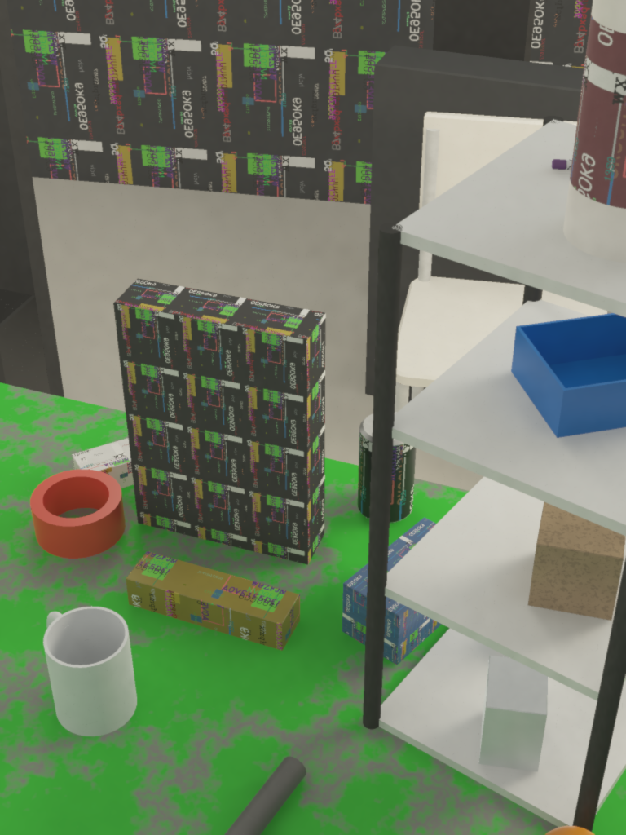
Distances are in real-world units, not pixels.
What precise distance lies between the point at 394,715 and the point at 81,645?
0.318 metres

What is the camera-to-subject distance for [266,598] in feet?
4.193

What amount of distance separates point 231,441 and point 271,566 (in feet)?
0.528

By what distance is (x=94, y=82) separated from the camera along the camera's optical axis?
407.0 cm

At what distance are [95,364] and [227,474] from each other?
2.061m

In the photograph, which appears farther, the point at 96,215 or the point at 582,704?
the point at 96,215

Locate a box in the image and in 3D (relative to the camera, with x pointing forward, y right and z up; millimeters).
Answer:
(575,565), at (1023, 221, -124)

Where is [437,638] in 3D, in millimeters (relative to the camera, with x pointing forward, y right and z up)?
(1286, 131, -233)

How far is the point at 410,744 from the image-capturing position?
3.846 ft

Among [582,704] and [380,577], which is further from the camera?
[582,704]

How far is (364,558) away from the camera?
1.388 meters

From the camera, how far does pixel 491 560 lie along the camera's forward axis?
3.644 ft

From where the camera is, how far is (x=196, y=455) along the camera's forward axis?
1343 millimetres

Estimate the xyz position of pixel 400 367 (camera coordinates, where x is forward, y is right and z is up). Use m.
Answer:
(2.477, 0.178, 0.102)

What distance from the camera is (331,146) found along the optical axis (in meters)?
4.042

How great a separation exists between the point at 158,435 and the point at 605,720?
0.590 metres

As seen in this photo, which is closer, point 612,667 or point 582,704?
point 612,667

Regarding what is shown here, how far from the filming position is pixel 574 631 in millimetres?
1038
